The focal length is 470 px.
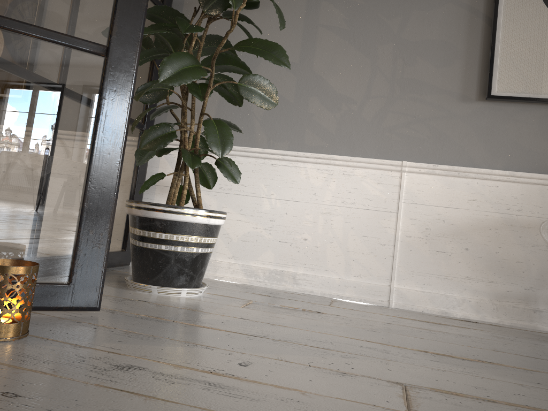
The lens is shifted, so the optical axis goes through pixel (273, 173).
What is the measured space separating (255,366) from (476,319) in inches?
48.8

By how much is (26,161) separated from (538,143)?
71.6 inches

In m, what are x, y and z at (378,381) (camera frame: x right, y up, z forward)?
(0.21, -0.41, 0.93)

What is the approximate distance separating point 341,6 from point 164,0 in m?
0.83

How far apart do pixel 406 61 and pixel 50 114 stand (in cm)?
148

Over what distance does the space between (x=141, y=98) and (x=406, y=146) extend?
110cm

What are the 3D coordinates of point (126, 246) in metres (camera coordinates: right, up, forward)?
(-0.66, -0.33, 2.13)

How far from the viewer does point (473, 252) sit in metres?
1.90

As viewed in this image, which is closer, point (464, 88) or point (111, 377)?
point (111, 377)

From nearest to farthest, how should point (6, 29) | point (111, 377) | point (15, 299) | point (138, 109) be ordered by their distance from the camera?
1. point (111, 377)
2. point (15, 299)
3. point (6, 29)
4. point (138, 109)

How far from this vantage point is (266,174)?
211cm

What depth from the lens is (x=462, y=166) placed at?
1.95m

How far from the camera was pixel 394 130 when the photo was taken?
2022mm

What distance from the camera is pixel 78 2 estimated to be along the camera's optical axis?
1.17 m

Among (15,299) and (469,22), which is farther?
(469,22)

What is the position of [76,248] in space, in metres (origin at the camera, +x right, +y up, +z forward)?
(-0.48, -0.18, 1.15)

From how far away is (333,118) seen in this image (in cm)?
208

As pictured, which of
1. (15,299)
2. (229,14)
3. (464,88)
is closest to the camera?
(15,299)

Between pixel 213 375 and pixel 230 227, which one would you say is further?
pixel 230 227

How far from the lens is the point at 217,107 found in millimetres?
2207

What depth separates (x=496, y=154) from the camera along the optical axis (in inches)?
75.7

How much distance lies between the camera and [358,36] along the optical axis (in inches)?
82.9

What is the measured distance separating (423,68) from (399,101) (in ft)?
0.58
